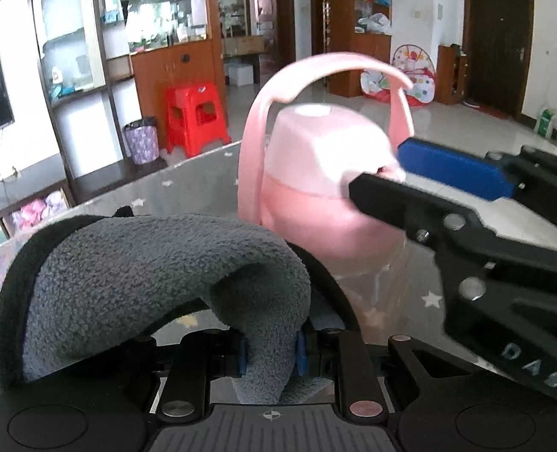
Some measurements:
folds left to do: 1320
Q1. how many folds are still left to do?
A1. 1320 folds

Q2. how far is it pixel (441, 49) to the pink-lidded jug near (316, 190)
A2. 14.0ft

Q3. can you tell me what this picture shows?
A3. a black gripper is close to a soft grey fabric item on a dark surface, with a pink-topped container behind it and a room with a red stool in the background.

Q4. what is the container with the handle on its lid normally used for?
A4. it's normally used for holding and carrying drinks or other liquids.

Q5. how far away is pixel (441, 49) from the camera in this shot
A5. 10.4ft

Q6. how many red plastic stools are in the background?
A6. there's one red plastic stool.

Q7. Of the grey cloth near (154, 284) and the pink-lidded jug near (316, 190), which sits deeper in the scene?
A7. the pink-lidded jug

Q8. Depth of pixel (76, 162) from the viewer?
A8. 6.0ft

